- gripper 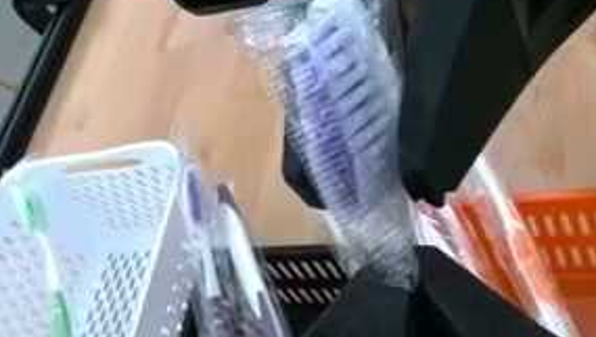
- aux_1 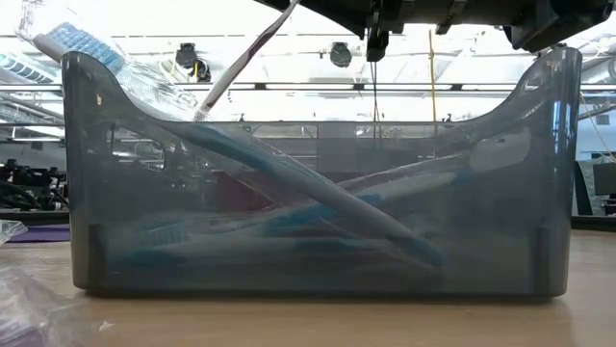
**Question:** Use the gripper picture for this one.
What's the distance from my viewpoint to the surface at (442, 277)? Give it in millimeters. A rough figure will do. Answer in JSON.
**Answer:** {"estimate_mm": 92}

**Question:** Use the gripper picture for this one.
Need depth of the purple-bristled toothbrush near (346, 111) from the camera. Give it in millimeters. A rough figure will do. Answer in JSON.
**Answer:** {"estimate_mm": 93}

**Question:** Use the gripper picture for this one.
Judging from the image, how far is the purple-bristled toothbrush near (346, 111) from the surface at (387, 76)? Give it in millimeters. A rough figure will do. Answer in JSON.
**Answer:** {"estimate_mm": 9}

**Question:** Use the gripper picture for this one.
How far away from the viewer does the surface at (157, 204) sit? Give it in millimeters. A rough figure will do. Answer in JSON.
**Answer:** {"estimate_mm": 415}

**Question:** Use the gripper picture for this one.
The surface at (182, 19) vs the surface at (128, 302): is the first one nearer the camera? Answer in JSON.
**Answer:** {"estimate": false}

